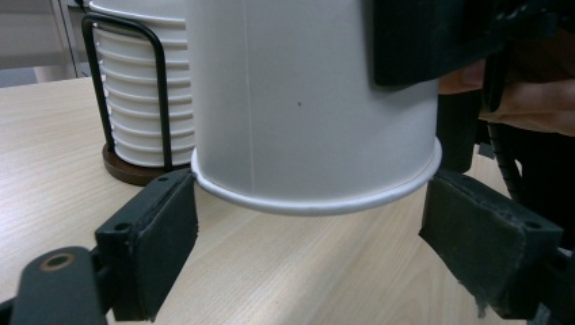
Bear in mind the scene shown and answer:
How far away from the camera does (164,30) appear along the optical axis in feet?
0.652

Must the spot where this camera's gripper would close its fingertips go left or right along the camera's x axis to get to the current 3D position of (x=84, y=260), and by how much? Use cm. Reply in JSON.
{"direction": "left", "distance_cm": 5.2}

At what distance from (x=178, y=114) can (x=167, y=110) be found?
12 mm

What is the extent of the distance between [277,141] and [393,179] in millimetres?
36

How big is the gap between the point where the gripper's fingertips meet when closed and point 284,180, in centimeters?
3.6

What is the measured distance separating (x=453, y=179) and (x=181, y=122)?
8.22 inches

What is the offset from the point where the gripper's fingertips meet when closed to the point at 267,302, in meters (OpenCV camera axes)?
(-0.022, 0.078, 0.062)

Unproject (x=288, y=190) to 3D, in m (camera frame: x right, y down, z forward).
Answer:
(0.001, 0.008, 0.080)

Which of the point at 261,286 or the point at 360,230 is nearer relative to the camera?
the point at 261,286

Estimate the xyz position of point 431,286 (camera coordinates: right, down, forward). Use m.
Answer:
(0.100, 0.085, 0.199)

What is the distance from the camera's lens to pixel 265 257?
202 mm

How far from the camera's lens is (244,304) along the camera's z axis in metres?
0.171

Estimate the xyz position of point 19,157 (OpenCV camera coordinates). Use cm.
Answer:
(-23.9, -0.4, 26.1)

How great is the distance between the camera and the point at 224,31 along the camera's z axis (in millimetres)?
71

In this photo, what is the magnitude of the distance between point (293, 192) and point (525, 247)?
5.2cm

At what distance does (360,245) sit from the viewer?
8.81 inches

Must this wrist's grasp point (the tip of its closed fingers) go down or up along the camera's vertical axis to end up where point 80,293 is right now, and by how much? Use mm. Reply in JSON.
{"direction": "down", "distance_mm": 16}

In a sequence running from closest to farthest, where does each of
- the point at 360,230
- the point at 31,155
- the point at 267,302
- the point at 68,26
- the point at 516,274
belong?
the point at 516,274, the point at 267,302, the point at 360,230, the point at 31,155, the point at 68,26

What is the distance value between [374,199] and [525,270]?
0.117 feet

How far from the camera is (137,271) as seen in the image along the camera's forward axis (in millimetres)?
64

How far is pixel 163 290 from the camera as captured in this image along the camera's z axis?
0.242ft

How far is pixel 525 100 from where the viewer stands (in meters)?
0.127

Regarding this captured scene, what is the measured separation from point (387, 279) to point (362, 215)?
6.4cm

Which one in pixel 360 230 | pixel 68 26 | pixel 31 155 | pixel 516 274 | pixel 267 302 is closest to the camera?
pixel 516 274

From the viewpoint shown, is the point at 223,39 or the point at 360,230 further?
the point at 360,230

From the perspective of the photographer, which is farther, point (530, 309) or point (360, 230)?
point (360, 230)

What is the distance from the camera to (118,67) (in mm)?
210
